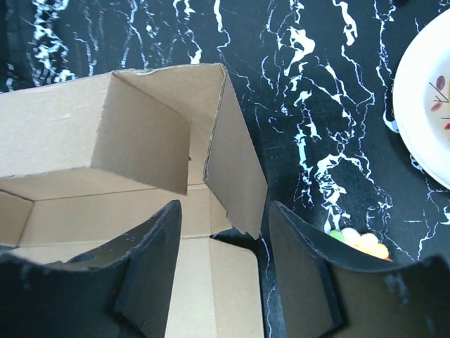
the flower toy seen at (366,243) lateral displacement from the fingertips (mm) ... right by 133
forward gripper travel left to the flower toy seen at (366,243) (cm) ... 3.4
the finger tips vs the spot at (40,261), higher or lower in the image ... higher
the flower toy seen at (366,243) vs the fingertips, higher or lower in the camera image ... lower
